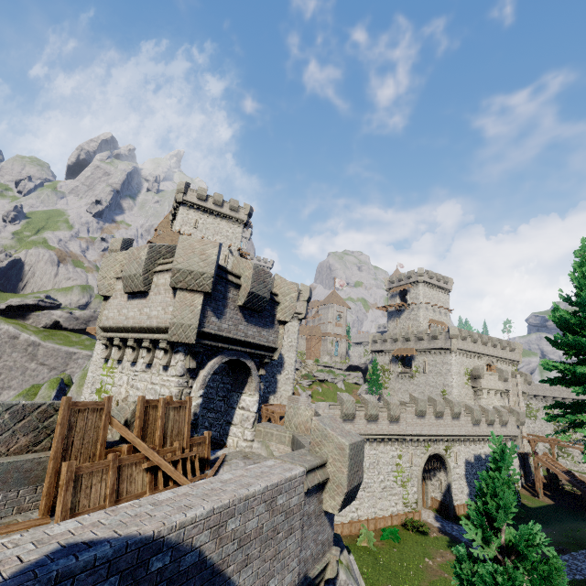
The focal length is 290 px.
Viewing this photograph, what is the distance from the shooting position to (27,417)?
20.3ft

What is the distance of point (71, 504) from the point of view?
19.2 feet

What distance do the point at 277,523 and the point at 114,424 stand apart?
454 centimetres

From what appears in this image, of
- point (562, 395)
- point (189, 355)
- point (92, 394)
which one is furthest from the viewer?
point (562, 395)

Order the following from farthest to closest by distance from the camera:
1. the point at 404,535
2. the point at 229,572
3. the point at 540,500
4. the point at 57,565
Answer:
the point at 540,500
the point at 404,535
the point at 229,572
the point at 57,565

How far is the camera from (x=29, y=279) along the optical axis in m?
75.5

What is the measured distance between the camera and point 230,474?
20.7 ft

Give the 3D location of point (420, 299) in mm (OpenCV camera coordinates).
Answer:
(28145, 1513, 64562)

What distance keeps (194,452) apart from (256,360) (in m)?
5.01

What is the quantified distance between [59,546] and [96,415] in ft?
13.4

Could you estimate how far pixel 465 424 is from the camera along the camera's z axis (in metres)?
35.6

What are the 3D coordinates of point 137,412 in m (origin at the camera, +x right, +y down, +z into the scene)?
(-4.20, 3.24, 7.94)

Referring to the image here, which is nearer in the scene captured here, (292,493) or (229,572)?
(229,572)

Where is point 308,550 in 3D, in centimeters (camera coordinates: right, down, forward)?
(38, 641, 729)

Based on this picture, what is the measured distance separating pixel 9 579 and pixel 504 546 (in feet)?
34.6

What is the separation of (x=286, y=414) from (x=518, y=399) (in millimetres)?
55150

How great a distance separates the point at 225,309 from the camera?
36.4ft

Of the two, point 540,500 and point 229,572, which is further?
point 540,500

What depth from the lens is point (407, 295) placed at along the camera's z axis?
67688 millimetres

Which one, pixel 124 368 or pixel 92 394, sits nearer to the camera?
pixel 124 368

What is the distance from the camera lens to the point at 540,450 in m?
64.1

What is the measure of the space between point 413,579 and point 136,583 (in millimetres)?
26468

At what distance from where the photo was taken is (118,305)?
39.3 ft
